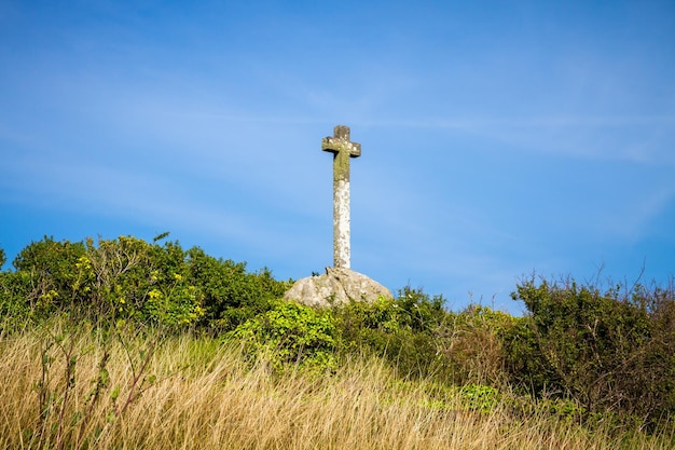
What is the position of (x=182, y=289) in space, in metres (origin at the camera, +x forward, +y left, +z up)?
(10.81, 2.74, -1.15)

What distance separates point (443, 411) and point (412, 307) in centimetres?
519

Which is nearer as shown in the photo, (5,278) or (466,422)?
(466,422)

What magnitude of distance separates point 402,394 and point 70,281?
21.8 feet

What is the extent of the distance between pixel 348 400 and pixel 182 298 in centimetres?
473

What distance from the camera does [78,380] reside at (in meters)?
5.88

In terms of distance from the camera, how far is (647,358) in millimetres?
8391

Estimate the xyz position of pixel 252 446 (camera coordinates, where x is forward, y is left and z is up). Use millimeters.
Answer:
(5609, 778, -2031)

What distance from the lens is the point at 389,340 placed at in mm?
10633

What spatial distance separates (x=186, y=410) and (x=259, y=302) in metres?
5.59

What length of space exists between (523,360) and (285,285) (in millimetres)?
6287

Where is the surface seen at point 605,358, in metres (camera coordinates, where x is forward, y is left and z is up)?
(8.40, -3.69, -1.84)

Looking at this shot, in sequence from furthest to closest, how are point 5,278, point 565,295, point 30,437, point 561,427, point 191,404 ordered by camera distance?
point 5,278 > point 565,295 > point 561,427 > point 191,404 > point 30,437

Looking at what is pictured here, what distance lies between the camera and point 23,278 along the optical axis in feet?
36.1

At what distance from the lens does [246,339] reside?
8.99 m

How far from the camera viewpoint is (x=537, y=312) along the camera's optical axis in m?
9.14

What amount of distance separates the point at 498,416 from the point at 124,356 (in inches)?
180

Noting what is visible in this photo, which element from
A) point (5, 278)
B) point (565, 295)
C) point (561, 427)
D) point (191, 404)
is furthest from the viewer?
point (5, 278)

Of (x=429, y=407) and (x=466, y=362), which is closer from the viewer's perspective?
(x=429, y=407)

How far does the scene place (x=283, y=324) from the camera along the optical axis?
896 cm

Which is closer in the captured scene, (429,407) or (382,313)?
(429,407)

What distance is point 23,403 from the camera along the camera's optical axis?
5391mm

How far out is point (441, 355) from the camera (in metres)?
10.2
